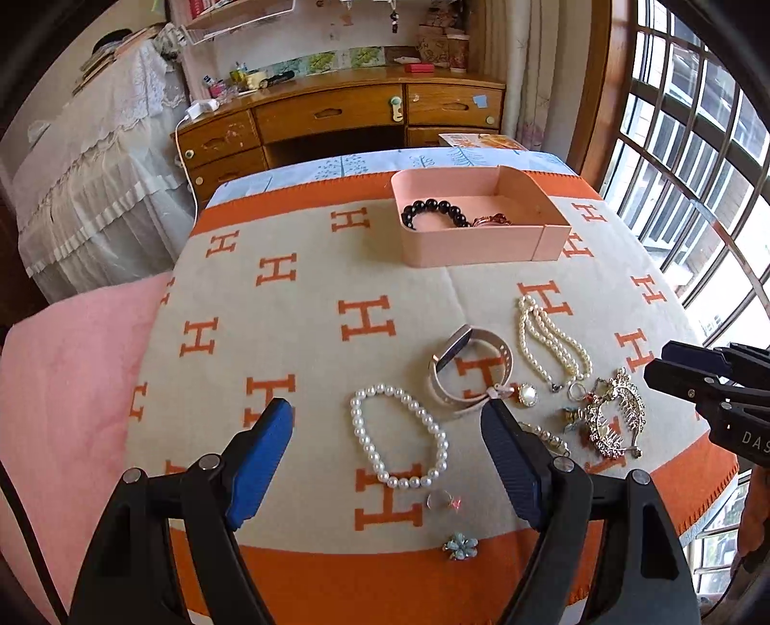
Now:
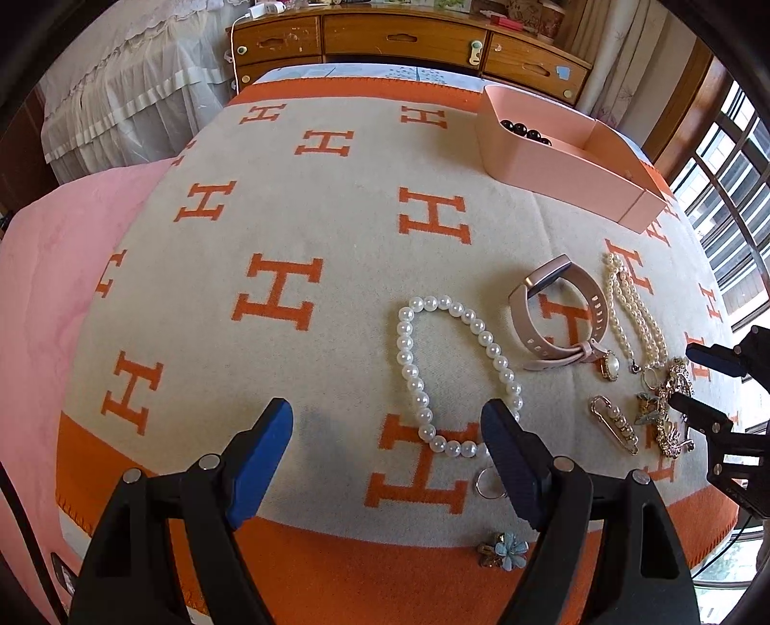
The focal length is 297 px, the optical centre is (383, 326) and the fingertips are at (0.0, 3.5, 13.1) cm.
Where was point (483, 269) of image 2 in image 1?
[408, 352]
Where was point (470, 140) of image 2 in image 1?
[390, 231]
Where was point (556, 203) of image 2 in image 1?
[468, 268]
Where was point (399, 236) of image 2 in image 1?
[343, 343]
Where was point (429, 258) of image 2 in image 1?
[367, 355]
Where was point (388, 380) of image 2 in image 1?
[352, 448]
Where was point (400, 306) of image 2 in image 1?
[350, 398]
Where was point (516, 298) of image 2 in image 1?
[431, 371]
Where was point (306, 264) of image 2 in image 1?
[284, 379]
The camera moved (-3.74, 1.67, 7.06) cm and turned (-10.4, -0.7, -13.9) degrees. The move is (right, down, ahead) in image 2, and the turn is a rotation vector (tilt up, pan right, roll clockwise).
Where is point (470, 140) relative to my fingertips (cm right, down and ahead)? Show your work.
Same point in image 1: (390, 231)
Lens distortion: too large to triangulate
Depth by eye ≈ 22.6 cm
Right of the camera ≈ 8.0 cm
Down from the camera ≈ -17.2 cm
From the fingertips = (right, down, depth) - fingertips = (8.0, -17.2, 22.6) - (0.0, 3.5, 13.1) = (8.0, -20.7, 9.5) cm
Would the fingertips close on that exact spot? no
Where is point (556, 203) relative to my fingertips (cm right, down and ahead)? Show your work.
Same point in image 1: (468, 268)
Lens distortion: too large to triangulate
Depth by eye ≈ 19.8 cm
Right of the camera ≈ 14.2 cm
Down from the camera ≈ -10.2 cm
From the fingertips = (right, down, depth) - fingertips = (14.2, -10.2, 19.8) - (0.0, 3.5, 13.1) = (14.2, -13.7, 6.7) cm
Would the fingertips close on that exact spot? no
